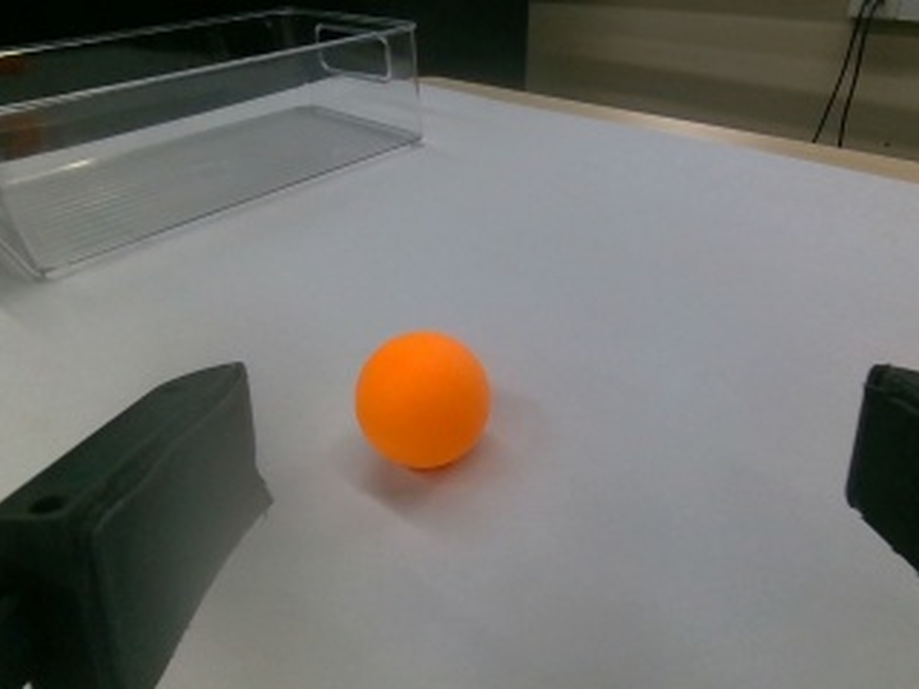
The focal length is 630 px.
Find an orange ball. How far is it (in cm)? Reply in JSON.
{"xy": [423, 386], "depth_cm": 17.1}
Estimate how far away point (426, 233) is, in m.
0.32
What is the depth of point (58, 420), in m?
0.21
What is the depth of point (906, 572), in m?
0.15
